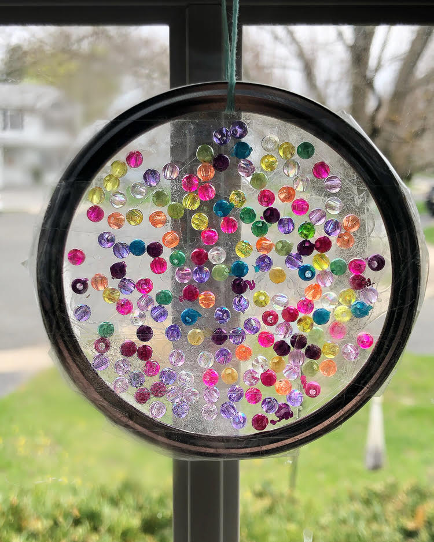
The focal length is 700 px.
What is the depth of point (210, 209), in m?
0.273
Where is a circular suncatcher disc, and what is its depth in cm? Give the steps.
Pixel: (228, 271)
Opposite edges: (37, 262), (419, 277)
Apparent size = sqrt((419 - 37)**2 + (277 - 262)**2) = 382 px
Real size ~ 15.0 cm
Depth = focal length * real size / apparent size = 700 * 15.0 / 382 = 27.5 cm
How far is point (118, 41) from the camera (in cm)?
32.0
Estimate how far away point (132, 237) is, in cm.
27.3
